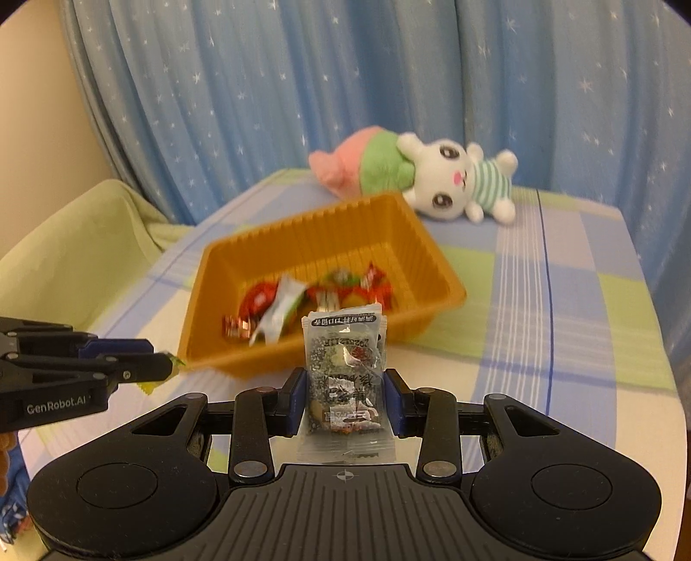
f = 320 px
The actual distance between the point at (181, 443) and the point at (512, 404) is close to 9 centimeters.
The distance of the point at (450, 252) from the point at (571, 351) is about 21 centimeters.
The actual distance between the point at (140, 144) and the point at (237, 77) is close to 64 centimeters.
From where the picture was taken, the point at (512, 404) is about 8 centimeters away.
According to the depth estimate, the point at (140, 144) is 102 centimeters from the camera.
